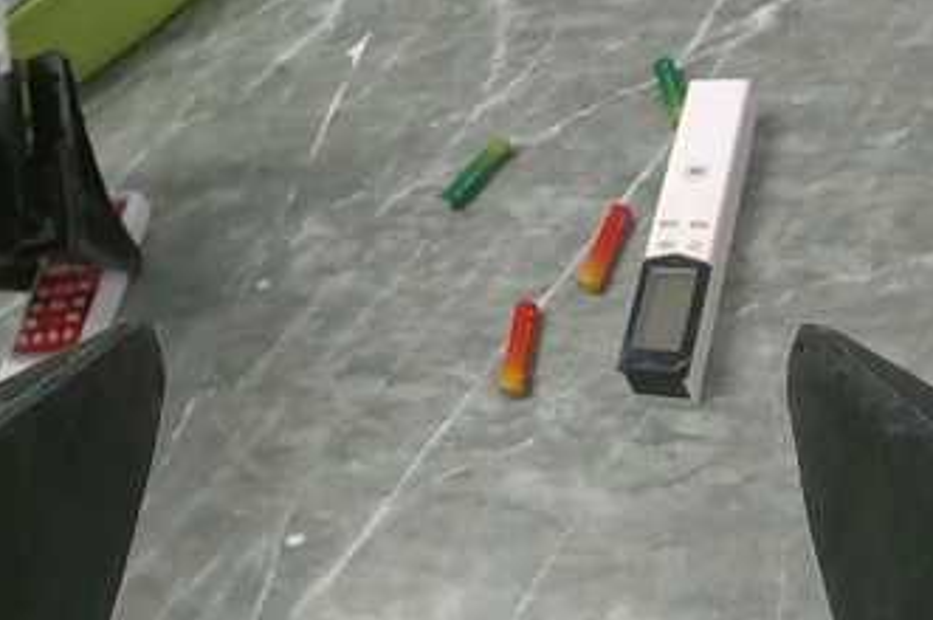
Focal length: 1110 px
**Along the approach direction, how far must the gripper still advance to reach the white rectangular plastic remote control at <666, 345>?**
15.4 centimeters

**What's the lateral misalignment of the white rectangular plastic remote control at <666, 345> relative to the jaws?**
right: 6.5 centimeters

